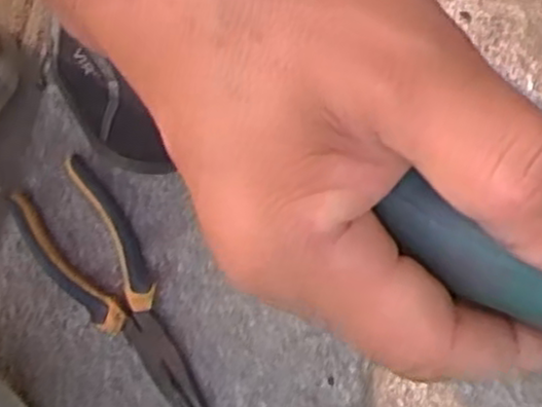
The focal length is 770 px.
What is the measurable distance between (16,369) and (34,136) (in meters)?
0.15

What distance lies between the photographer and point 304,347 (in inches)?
19.16

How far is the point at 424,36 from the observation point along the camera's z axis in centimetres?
16.4

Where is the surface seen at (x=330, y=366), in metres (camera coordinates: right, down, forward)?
(0.038, 0.102, 0.484)

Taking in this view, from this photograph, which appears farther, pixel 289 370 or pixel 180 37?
pixel 289 370

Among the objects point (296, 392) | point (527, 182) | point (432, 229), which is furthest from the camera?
point (296, 392)

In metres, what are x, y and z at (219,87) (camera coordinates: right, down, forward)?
(-0.012, -0.027, 0.176)

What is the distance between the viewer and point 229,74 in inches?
6.85

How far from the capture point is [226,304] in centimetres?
49.2

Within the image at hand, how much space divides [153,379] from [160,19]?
333mm

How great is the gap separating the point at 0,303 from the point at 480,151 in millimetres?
400

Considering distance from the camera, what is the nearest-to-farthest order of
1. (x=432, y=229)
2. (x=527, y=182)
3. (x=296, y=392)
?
(x=527, y=182) < (x=432, y=229) < (x=296, y=392)

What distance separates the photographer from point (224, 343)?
48.9 cm

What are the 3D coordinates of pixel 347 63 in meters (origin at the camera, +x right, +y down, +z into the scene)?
(0.017, -0.031, 0.165)

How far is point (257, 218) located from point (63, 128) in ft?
1.19

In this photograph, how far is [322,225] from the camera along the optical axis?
171 mm

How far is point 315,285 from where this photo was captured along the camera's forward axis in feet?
0.57

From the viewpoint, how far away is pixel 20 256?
0.50 m

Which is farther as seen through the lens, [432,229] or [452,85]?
[432,229]

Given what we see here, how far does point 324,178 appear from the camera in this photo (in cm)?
17.0

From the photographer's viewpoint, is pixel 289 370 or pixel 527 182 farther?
pixel 289 370

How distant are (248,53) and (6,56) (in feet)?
1.11

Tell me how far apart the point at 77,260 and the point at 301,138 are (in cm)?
35.6
